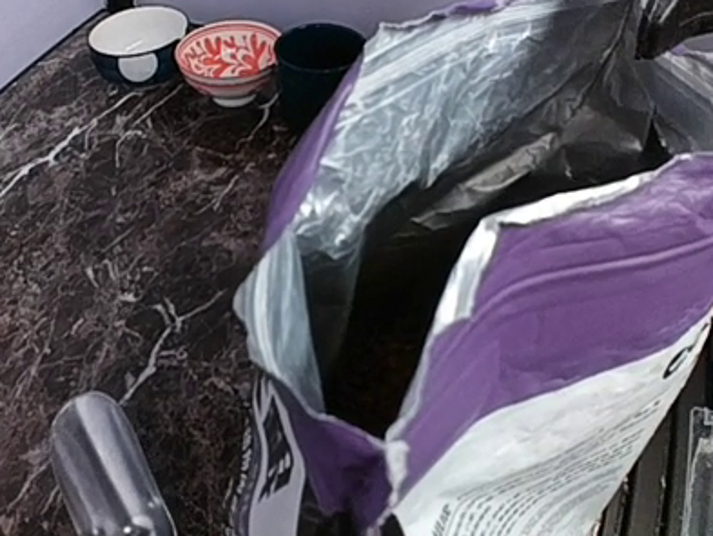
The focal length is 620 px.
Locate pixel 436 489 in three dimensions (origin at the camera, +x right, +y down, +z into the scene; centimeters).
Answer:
(1.7, 4.7, 12.7)

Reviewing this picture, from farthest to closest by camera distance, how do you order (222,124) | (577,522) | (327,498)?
(222,124) > (577,522) > (327,498)

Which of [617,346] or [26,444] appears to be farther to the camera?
[26,444]

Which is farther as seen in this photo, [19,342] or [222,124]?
[222,124]

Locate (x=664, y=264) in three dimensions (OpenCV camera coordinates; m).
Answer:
(0.060, 0.000, 0.112)

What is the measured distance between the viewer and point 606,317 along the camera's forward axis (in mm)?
117

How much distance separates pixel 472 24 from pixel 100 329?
393 millimetres

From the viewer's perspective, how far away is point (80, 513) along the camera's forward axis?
0.32 m

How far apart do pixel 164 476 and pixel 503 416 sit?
0.31 meters

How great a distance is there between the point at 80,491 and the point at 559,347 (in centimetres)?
30.9

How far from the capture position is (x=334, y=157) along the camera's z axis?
0.13 meters

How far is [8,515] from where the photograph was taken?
347 mm

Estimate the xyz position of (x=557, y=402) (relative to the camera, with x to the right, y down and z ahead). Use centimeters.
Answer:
(4.4, 3.0, 13.0)

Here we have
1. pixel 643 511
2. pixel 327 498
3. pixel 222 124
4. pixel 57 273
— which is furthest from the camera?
pixel 222 124

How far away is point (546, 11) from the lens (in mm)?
144

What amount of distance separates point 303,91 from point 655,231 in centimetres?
47.9

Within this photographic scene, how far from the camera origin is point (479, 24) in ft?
0.46

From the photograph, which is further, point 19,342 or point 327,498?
point 19,342

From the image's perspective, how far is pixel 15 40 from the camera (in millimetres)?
664

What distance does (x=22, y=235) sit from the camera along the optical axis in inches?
19.65

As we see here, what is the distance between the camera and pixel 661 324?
124 mm

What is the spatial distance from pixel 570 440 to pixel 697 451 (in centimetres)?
32.9

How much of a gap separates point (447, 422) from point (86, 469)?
29.4 centimetres
